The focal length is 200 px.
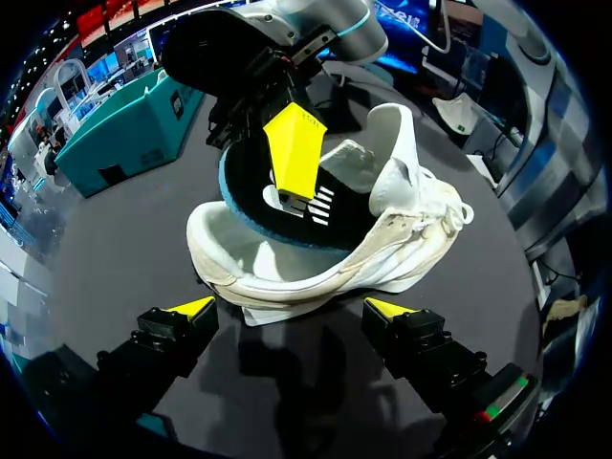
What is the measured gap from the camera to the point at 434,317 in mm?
65

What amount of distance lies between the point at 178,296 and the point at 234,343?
0.271 feet

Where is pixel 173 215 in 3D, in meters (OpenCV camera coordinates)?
(-0.175, -0.019, 0.242)

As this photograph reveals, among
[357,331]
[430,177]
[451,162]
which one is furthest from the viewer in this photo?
[451,162]

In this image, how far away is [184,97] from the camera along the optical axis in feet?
1.053

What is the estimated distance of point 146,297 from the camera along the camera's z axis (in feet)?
0.597

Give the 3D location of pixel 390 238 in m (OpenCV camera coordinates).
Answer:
(0.055, 0.006, 0.114)

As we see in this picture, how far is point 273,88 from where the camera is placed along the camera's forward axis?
10.5 cm

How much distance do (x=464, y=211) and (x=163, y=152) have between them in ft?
1.453

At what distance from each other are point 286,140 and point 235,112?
0.251 ft

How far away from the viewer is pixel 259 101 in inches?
4.55

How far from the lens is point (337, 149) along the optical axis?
129 mm

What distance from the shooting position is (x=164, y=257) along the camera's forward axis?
0.688ft

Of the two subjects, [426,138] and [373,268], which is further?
[426,138]

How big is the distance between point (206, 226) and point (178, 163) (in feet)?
0.921

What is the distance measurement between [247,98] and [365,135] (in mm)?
273

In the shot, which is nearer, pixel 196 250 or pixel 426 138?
pixel 196 250

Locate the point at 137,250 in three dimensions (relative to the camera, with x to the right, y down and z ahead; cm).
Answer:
(-22.5, 2.9, 21.3)

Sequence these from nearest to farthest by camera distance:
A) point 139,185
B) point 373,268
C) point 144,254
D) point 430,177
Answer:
1. point 373,268
2. point 430,177
3. point 144,254
4. point 139,185

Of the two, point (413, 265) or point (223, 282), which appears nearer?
point (223, 282)

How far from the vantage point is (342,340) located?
169mm

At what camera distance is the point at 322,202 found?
0.388 ft

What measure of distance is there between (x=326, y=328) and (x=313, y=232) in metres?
0.117
